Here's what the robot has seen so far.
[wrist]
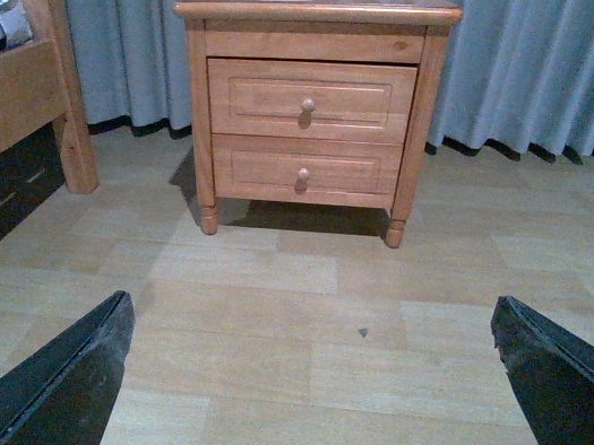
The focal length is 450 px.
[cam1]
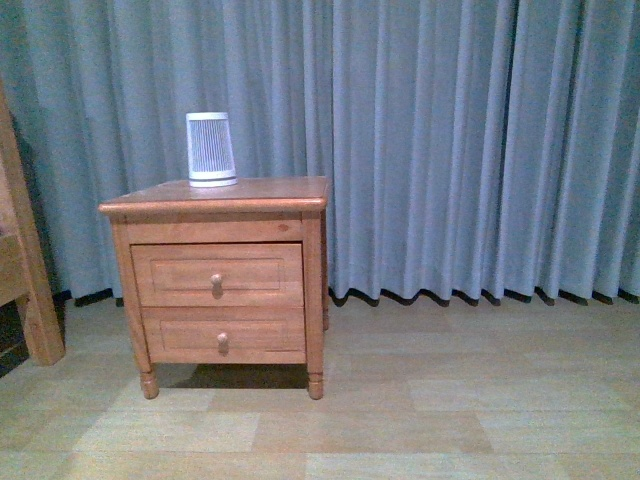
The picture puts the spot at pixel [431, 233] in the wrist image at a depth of 41.7 inches.
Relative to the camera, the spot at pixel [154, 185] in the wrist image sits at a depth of 46.6 inches.
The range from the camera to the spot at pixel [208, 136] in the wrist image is 33.8 inches.
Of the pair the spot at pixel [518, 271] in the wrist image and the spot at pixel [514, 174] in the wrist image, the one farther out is the spot at pixel [514, 174] in the wrist image.
